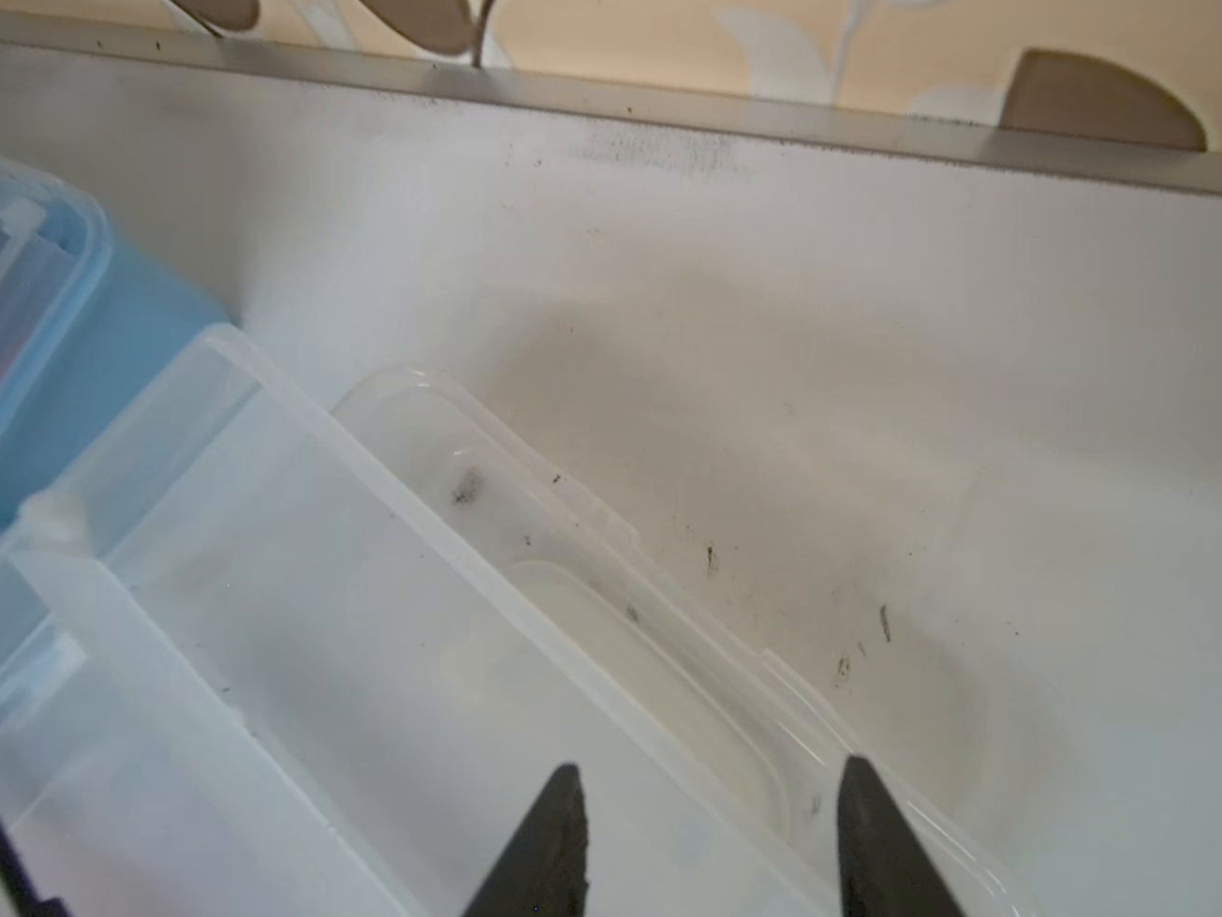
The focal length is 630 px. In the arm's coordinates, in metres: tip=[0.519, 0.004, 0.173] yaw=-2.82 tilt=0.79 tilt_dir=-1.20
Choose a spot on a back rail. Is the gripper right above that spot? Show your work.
Back rail: pixel (657, 107)
Spot straight below the gripper: (708, 730)
Offset right in the image ≈ -0.026 m
Offset up in the image ≈ 0.271 m
Image right, in the arm's axes = (cos(yaw), sin(yaw)) = (cos(-2.82), sin(-2.82)) = (-0.949, -0.316)
Image up, in the arm's axes = (-sin(yaw), cos(yaw)) = (0.316, -0.949)
Move = offset right × image right + offset up × image up = -0.026 × (-0.949, -0.316) + 0.271 × (0.316, -0.949) = (0.110, -0.249) m
New position = tip + move = (0.519, 0.004) + (0.110, -0.249) = (0.629, -0.245) m
Distance to move = √(0.110² + (-0.249)²) = 0.272 m
Lined up (within 0.02 m)? 0.272 ≥ 0.02, so no
